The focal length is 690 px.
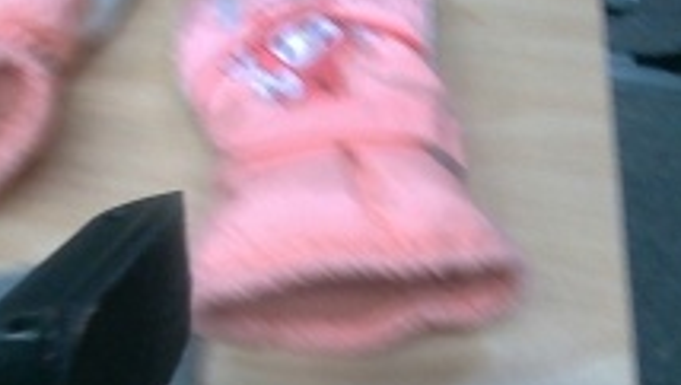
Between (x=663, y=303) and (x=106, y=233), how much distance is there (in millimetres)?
979

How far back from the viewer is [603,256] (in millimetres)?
242

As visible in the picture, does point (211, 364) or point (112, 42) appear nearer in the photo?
point (211, 364)

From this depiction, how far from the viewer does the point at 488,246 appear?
181mm

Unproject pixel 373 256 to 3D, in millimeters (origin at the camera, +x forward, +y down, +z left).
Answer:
(175, 16, -9)

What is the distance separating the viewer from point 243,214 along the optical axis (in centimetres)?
18.8

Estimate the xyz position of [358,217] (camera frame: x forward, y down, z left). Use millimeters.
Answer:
(180, 7, -5)

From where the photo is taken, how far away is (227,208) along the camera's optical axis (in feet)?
0.634

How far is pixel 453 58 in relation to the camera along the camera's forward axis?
31.2 centimetres

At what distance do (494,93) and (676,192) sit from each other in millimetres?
888

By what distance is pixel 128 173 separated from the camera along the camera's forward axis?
26.4cm

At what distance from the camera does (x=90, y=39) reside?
30.1cm

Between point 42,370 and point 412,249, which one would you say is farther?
point 412,249

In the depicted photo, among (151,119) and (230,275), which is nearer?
(230,275)

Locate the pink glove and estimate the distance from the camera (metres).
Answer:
(335,147), 0.200 metres

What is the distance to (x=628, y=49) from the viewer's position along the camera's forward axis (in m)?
1.268

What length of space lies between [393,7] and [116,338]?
0.652 feet

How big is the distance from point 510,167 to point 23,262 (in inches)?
7.07
